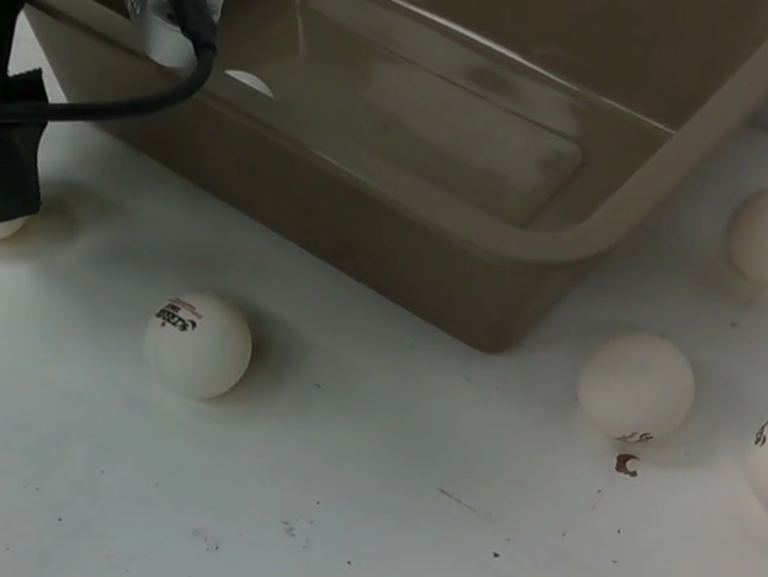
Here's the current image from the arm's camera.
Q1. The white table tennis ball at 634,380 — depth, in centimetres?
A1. 42.8 cm.

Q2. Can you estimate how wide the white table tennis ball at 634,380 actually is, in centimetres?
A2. It's about 3.9 cm across.

